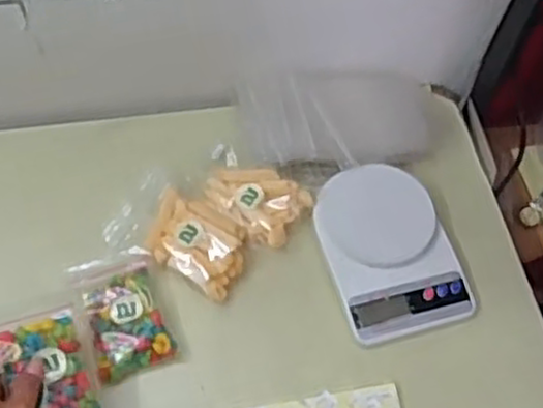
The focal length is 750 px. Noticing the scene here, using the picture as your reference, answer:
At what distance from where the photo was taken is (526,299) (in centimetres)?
77.3

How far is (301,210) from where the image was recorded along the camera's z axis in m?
0.78

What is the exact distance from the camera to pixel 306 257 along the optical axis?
30.20 inches

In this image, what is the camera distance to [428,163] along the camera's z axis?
2.744 ft

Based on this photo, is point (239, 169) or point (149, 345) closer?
point (149, 345)

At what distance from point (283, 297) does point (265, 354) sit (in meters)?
0.06

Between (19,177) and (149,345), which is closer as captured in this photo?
(149,345)

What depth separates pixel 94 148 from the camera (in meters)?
0.85

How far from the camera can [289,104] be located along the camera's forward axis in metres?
0.81

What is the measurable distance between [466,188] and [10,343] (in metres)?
0.49

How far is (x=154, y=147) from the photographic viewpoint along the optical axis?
0.85 meters

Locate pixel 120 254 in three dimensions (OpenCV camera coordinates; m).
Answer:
(-0.152, 0.050, 0.754)

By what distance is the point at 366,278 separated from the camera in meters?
0.75

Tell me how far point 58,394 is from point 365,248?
12.87 inches

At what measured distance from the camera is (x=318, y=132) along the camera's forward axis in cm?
80.6

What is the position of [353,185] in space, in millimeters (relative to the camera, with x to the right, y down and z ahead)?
(85, -19, 786)

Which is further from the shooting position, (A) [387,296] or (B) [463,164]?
(B) [463,164]

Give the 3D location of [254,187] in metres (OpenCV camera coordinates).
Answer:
(-0.017, -0.017, 0.782)

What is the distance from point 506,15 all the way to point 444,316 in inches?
12.71

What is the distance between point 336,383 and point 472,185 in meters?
0.27

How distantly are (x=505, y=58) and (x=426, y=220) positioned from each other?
0.654 feet
